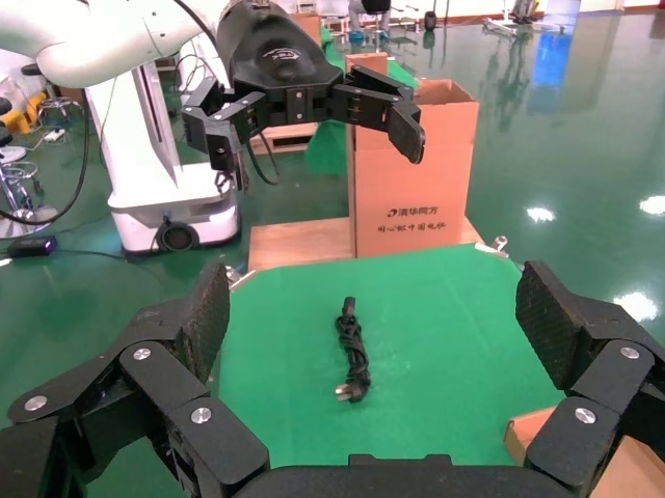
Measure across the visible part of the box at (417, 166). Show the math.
Actual size ≈ 40.2 cm
Opposite edges: (351, 170), (470, 164)
Apparent size = √((470 - 351)² + (170 - 164)²) = 119 px
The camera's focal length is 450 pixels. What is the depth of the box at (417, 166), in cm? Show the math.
Distance = focal length · actual size / apparent size = 450 · 40.2 / 119 = 152.0 cm
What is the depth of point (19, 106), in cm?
381.5
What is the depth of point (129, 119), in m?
1.934
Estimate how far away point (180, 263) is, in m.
2.176
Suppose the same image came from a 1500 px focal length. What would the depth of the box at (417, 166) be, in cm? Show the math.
Distance = focal length · actual size / apparent size = 1500 · 40.2 / 119 = 506.7 cm
